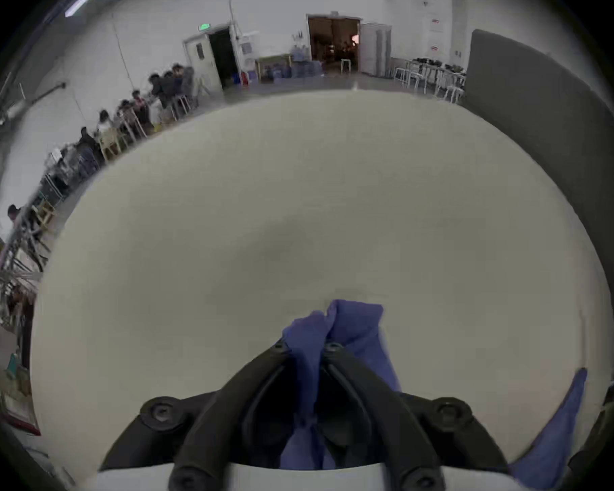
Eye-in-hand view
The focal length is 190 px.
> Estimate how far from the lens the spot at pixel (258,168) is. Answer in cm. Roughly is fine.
28
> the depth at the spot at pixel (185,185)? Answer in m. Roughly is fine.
0.28
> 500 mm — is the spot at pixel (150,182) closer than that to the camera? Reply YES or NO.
YES
